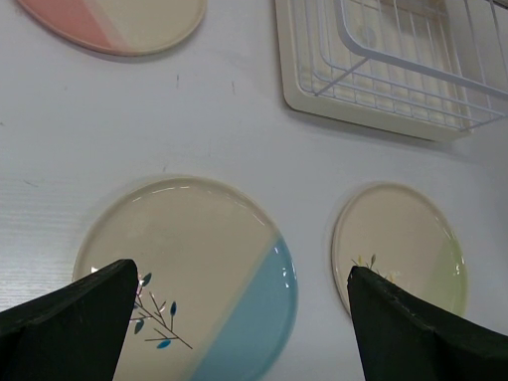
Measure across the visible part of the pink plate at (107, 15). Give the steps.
Real span ≈ 16.1 cm
Edges: (38, 20), (201, 20)
Span in pixels = 201 − 38 = 163 px
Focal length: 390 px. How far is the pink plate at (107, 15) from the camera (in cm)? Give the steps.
Depth = focal length × real span / span in pixels = 390 × 16.1 / 163 = 38.5 cm
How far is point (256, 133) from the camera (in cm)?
43.5
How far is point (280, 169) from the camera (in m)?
0.436
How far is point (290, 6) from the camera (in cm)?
46.9
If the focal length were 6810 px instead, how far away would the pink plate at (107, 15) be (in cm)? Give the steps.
Depth = focal length × real span / span in pixels = 6810 × 16.1 / 163 = 672.6 cm
